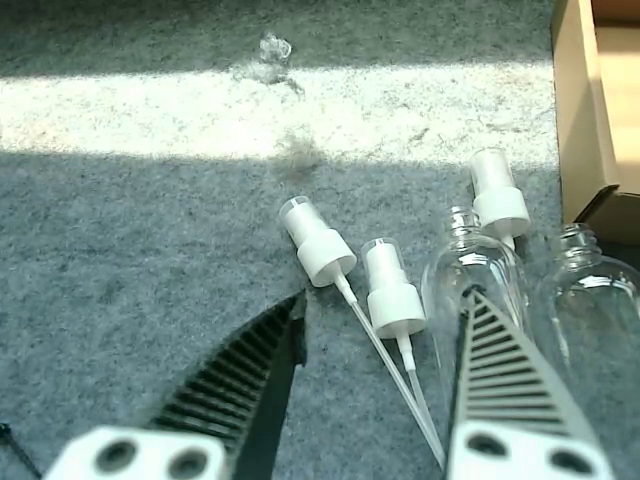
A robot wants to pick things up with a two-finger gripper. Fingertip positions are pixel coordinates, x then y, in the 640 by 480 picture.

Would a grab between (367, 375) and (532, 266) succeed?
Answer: Yes

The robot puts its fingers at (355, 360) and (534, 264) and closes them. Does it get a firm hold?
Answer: Yes

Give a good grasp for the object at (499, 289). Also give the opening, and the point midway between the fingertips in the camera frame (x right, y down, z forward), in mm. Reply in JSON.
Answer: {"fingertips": [[348, 355], [482, 221]], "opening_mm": 88, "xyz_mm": [44, 19, 198]}

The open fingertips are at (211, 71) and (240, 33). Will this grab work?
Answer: No

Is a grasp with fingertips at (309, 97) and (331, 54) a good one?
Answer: No

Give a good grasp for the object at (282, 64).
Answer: [[243, 82], [310, 50]]

